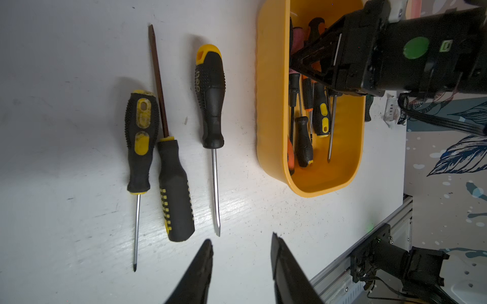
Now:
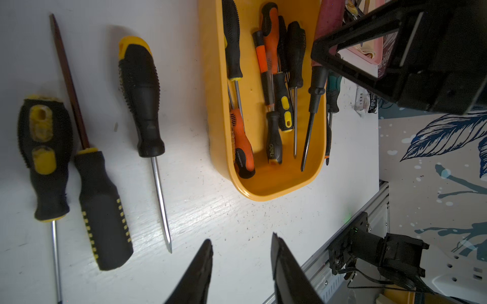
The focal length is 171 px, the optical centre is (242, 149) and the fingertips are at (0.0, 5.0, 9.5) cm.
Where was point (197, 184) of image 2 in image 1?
[242, 177]
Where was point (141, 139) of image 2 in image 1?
[207, 132]
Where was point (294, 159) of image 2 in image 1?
[328, 163]
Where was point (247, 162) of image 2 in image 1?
[289, 160]
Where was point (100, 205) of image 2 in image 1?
[176, 185]
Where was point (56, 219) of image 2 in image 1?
[141, 193]
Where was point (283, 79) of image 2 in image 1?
[323, 88]
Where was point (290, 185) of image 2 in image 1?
[326, 186]
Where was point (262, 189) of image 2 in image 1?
[304, 186]
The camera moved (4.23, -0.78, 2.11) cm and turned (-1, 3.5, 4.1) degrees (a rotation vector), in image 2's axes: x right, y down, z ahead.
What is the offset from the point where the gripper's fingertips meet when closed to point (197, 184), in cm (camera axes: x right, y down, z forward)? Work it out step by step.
Same point in image 1: (242, 177)
Lens distortion: small
Corrected for the turn = (242, 177) rotated by (1, -3.5, -4.1) degrees = (233, 174)
Disparity in x = 233 - 197 = 36 px
Pixels from centre = 233 - 242 = -9 px
Depth = (focal length × move right - pixels from centre × move ahead) / disparity = (171 × 4.23 - (-9) × 2.11) / 36 = (723.33 - (-18.99)) / 36 = 742.32 / 36 = 20.6 cm
Right of the camera ≈ -5.5 cm
Down from the camera ≈ 4.0 cm
From the fingertips = (right, down, depth) - fingertips = (-5.5, 4.0, 20.6) - (0.0, 5.0, 9.5) = (-5.5, -1.0, 11.1) cm
If I closed now, would that point be between the fingertips? no
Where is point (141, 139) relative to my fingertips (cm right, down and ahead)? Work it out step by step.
Same point in image 1: (207, 132)
Lens distortion: small
Corrected for the turn = (207, 132) rotated by (1, -3.5, -4.1) degrees = (195, 132)
Disparity in x = 195 - 141 = 54 px
Pixels from centre = 195 - 242 = -47 px
Depth = (focal length × move right - pixels from centre × move ahead) / disparity = (171 × 4.23 - (-47) × 2.11) / 54 = (723.33 - (-99.17)) / 54 = 822.5 / 54 = 15.2 cm
Right of the camera = (x - centre x) × depth / focal length = (141 - 242) × 15.2 / 171 = -9.0 cm
Down from the camera = (y - centre y) × depth / focal length = (139 - 149) × 15.2 / 171 = -0.9 cm
From the fingertips = (right, down, depth) - fingertips = (-9.0, -0.9, 15.2) - (0.0, 5.0, 9.5) = (-9.0, -5.9, 5.7) cm
If I closed now, would that point be between the fingertips? no
